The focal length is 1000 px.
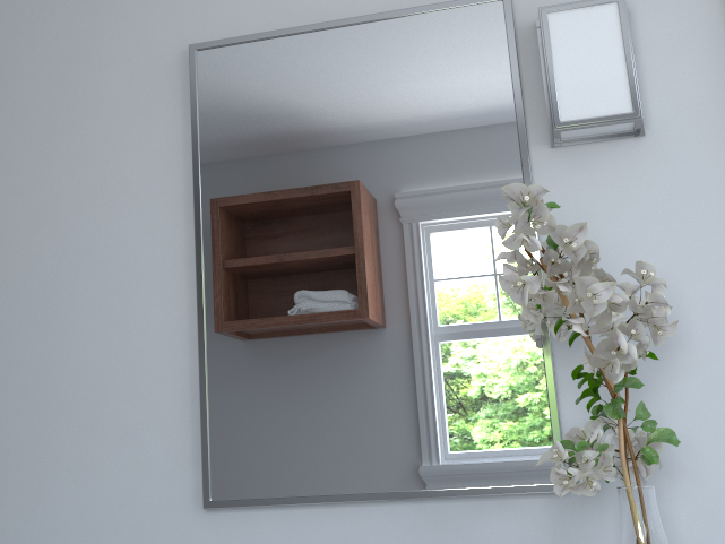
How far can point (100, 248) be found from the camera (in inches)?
84.4

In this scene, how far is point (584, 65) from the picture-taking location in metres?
1.90

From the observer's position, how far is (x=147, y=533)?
2.02 metres

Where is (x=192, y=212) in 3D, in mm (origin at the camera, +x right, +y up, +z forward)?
(-361, 127, 2112)

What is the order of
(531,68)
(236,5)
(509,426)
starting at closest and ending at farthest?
(509,426) → (531,68) → (236,5)

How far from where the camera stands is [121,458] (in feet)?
6.74

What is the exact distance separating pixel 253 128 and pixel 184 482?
736 mm

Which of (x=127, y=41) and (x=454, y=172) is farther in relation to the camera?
(x=127, y=41)

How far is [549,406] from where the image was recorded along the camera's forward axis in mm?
1870

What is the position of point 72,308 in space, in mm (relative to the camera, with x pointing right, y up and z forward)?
(-623, -78, 2135)

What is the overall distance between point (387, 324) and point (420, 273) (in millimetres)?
118

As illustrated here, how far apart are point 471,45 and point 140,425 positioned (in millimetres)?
1026

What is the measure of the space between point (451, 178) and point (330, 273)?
304 mm

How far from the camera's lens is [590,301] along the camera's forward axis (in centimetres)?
157

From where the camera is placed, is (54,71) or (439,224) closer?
(439,224)

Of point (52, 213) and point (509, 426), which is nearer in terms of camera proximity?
point (509, 426)

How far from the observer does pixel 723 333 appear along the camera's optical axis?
1857mm

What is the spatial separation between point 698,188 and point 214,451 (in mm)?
1056

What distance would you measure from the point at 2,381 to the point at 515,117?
121 centimetres

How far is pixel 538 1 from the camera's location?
79.8 inches

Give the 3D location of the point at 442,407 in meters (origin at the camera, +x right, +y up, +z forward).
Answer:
(0.15, -0.25, 1.91)

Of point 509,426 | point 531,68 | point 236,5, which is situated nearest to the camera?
point 509,426

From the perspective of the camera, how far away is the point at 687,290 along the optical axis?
188cm
